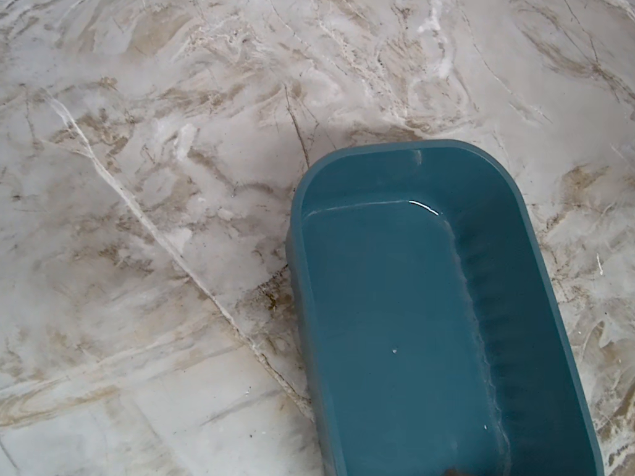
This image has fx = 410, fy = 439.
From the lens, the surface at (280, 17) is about 36 centimetres away.
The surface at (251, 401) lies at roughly 27 centimetres from the camera.
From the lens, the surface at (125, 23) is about 32 centimetres away.
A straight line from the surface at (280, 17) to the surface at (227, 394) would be 29 centimetres long.
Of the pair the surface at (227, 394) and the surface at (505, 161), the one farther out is the surface at (505, 161).
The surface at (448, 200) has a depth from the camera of 34 centimetres.
